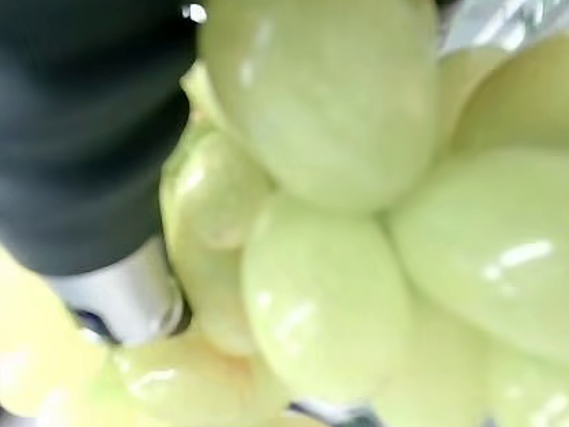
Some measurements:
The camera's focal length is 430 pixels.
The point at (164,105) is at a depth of 0.06 meters.
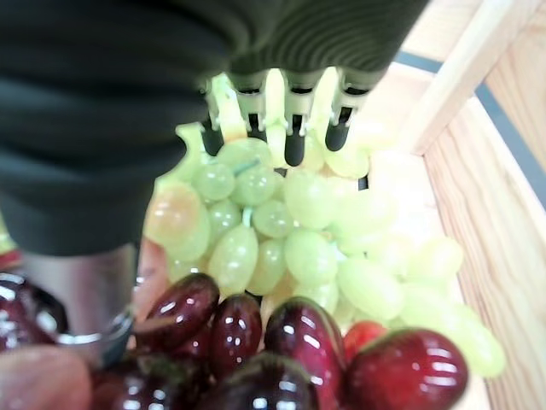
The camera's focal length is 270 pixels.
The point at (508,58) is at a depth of 0.20 meters.
